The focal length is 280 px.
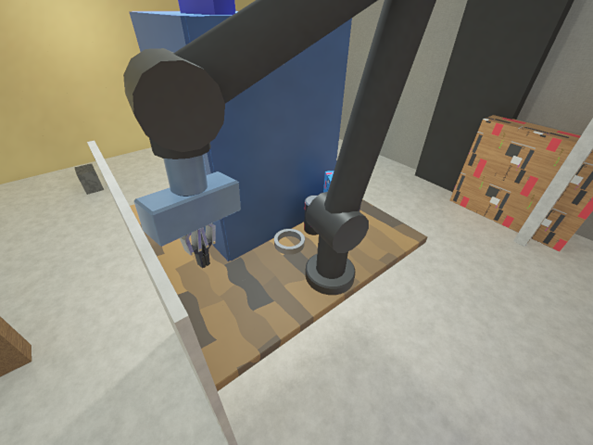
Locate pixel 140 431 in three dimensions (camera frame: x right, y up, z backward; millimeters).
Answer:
(-673, -901, -1211)

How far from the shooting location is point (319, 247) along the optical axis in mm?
719

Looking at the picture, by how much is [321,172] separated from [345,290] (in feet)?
1.30

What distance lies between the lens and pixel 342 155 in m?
0.58

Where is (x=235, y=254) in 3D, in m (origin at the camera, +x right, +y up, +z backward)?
(-0.183, -0.097, -0.849)

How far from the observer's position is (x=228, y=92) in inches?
14.79

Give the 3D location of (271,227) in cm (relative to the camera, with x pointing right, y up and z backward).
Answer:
(-8.2, -1.6, -89.9)

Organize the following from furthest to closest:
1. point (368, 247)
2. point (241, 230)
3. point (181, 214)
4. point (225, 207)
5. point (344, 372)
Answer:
1. point (344, 372)
2. point (368, 247)
3. point (241, 230)
4. point (225, 207)
5. point (181, 214)

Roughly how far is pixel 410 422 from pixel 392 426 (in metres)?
0.09

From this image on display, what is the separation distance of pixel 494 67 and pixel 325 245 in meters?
2.42

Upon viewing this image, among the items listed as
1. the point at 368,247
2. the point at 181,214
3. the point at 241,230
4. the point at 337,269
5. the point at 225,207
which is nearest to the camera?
the point at 181,214

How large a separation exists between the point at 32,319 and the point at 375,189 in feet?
9.06

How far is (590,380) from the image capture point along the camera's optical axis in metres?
1.40

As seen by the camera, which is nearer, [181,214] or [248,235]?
[181,214]

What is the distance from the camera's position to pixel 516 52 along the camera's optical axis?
80.02 inches

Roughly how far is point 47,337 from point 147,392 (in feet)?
2.34

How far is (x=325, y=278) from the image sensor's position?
2.475 feet

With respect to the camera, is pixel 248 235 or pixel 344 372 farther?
pixel 344 372

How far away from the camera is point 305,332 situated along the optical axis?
5.205ft

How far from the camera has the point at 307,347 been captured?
1.52 metres

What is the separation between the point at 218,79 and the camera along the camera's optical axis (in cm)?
35.6

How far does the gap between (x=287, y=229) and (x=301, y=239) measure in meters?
0.07
